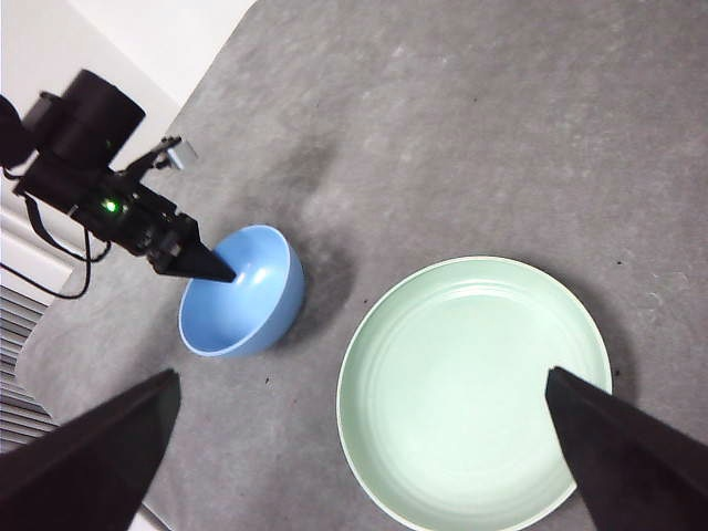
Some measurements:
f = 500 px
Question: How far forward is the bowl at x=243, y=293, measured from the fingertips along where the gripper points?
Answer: 36.9 centimetres.

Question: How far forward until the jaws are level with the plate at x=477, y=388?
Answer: 20.2 centimetres.

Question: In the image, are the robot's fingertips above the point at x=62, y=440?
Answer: Yes.

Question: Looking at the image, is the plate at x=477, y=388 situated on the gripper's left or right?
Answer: Right.

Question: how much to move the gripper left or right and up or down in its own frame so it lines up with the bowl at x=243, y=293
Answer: 12.4 centimetres left; 14.5 centimetres down.

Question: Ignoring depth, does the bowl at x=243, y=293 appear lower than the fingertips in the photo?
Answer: No.

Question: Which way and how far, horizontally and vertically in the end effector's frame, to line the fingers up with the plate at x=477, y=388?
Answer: 8.3 centimetres right; 14.5 centimetres down.

